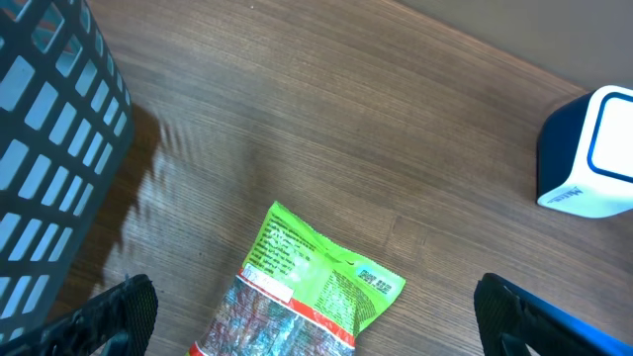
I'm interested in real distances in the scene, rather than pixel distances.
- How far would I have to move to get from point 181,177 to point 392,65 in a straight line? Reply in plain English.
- Just about 28.4 centimeters.
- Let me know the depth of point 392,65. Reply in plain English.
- That's 40.5 centimeters.
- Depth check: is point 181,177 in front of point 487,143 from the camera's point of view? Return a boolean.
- True
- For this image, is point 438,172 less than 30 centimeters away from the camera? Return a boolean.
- False
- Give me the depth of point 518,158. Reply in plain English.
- 39.0 centimeters.
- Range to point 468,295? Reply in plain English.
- Looks like 32.9 centimeters.
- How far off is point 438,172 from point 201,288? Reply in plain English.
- Estimated: 27.9 centimeters.
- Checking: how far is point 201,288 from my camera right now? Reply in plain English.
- The depth is 29.5 centimeters.
